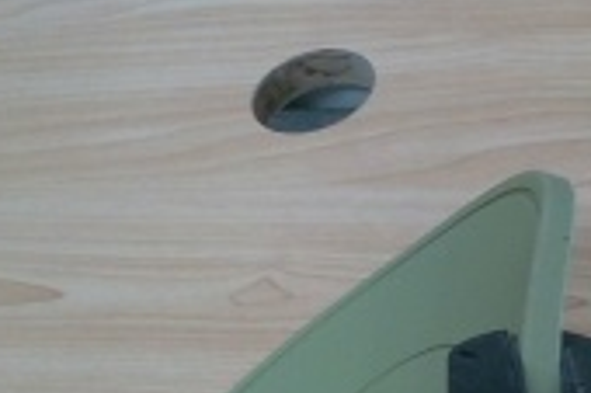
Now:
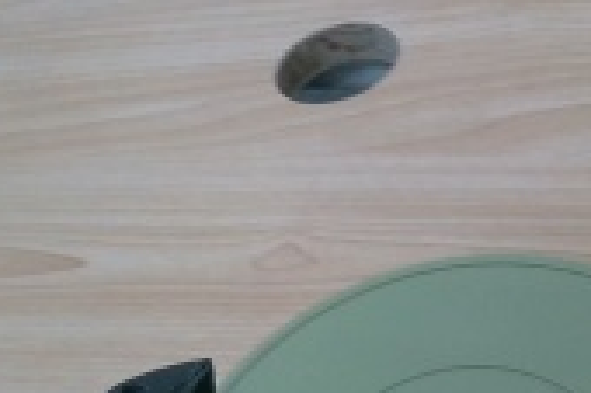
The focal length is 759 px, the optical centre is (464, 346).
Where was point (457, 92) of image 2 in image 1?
[431, 124]
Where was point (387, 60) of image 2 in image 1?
[363, 86]
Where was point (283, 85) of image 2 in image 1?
[259, 112]
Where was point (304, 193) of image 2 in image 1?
[280, 226]
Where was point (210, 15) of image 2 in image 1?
[186, 37]
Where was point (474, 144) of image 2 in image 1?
[448, 179]
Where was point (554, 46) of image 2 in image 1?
[527, 79]
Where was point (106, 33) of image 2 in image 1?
[81, 52]
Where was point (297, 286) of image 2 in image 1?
[273, 323]
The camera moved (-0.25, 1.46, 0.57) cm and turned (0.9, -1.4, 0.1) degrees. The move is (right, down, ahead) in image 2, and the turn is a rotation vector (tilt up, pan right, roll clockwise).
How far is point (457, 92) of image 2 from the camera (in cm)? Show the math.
Same point in image 1: (431, 124)
Lens distortion: small
Corrected for the turn = (431, 124) rotated by (-0.9, 1.4, -0.1) degrees = (449, 137)
Disparity in y = 137 − 92 = 45 px
Pixels from centre = 137 − 346 = -209 px
Depth = (focal length × move down − pixels from centre × move ahead) / disparity = (759 × 1.46 − (-209) × 0.57) / 45 = (1108.14 − (-119.13)) / 45 = 1227.27 / 45 = 27.3 cm
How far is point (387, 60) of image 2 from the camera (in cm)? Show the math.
Same point in image 1: (363, 86)
Lens distortion: small
Corrected for the turn = (363, 86) rotated by (-0.9, 1.4, -0.1) degrees = (382, 100)
Disparity in y = 100 − 60 = 40 px
Pixels from centre = 100 − 346 = -246 px
Depth = (focal length × move down − pixels from centre × move ahead) / disparity = (759 × 1.46 − (-246) × 0.57) / 40 = (1108.14 − (-140.22)) / 40 = 1248.36 / 40 = 31.2 cm
